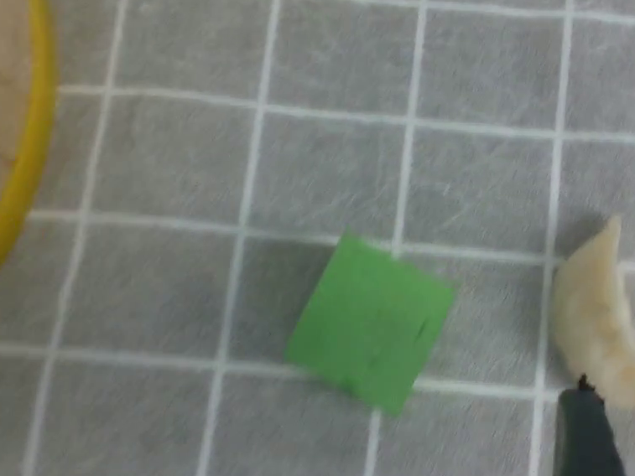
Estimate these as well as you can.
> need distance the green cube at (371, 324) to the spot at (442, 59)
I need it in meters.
about 0.102 meters
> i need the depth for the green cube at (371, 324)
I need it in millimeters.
about 199 millimeters
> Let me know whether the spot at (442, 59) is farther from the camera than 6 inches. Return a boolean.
true
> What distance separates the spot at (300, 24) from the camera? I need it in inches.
about 10.2 inches
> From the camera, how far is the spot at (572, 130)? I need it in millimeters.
about 241 millimeters
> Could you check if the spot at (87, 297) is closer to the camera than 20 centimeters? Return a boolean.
false
